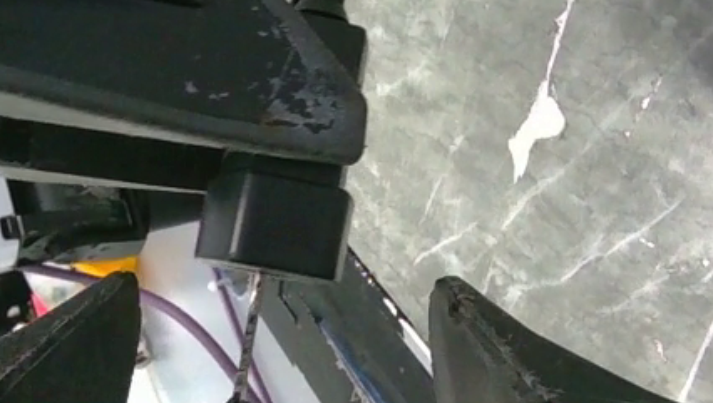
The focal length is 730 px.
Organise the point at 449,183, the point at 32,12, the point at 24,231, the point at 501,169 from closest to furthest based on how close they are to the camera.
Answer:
the point at 32,12
the point at 501,169
the point at 449,183
the point at 24,231

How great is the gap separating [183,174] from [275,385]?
0.363 meters

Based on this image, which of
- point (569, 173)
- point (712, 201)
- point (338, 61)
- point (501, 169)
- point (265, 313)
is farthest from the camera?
point (265, 313)

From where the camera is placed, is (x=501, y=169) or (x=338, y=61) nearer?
(x=338, y=61)

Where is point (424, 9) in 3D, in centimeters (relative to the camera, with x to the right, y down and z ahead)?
(2.5, -7.3, 27.6)

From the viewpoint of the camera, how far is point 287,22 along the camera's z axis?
0.124 m

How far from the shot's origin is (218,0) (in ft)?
0.395

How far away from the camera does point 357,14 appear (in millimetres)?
318

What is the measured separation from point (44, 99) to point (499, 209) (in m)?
0.188

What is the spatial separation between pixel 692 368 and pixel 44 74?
0.185 m

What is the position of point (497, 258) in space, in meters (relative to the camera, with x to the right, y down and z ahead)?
(0.051, 0.021, 0.271)

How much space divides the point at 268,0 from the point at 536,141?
13.9cm

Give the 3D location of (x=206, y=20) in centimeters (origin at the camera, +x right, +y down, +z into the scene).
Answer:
(-2.5, -3.0, 11.9)

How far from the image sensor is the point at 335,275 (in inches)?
5.10

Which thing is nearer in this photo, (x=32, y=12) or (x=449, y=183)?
(x=32, y=12)

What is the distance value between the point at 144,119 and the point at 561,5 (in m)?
0.149

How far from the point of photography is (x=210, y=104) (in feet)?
0.386

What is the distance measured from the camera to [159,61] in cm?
11.6

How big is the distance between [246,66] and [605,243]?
0.475 feet

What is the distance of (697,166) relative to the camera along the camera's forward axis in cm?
19.3

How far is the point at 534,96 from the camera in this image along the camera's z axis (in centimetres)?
23.7

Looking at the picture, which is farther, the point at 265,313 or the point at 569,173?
the point at 265,313

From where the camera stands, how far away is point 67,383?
0.101m
